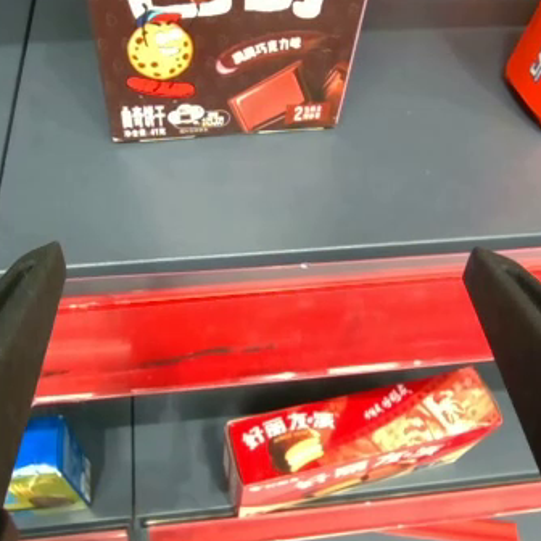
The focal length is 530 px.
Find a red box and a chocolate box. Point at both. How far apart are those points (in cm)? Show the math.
Red box: pixel (314, 448), depth ≈ 44.9 cm
Chocolate box: pixel (224, 58), depth ≈ 18.2 cm
Difference in the image plane ≈ 23.4 cm
Depth difference = 44.9 - 18.2 = 26.7 cm
Straight-line distance = sqrt(difference in the image plane^2 + depth difference^2) = sqrt(23.4^2 + 26.7^2) = 35.5 cm
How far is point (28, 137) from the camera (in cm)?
21.1
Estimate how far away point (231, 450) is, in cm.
45.6
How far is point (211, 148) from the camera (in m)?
0.21
